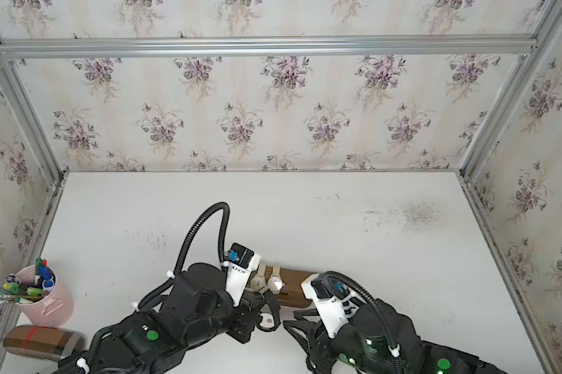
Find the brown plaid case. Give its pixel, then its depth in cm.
(36, 342), 87.1 cm
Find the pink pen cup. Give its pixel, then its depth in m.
(45, 301), 0.847 m
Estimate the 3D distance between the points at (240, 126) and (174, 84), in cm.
20.4
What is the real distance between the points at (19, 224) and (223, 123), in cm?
57.2
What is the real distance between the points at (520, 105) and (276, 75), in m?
0.597
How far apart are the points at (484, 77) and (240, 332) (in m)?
0.859
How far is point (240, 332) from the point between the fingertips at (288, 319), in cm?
9.6
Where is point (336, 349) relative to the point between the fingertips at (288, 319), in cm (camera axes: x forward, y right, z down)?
-9.4, 6.2, 2.3
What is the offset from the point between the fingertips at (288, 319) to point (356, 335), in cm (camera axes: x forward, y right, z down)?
-10.0, 9.1, 0.0
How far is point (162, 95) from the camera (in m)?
1.072
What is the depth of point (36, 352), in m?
0.846
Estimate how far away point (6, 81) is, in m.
0.987
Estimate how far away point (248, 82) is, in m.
1.061
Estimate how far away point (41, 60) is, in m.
0.992
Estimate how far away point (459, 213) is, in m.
1.145
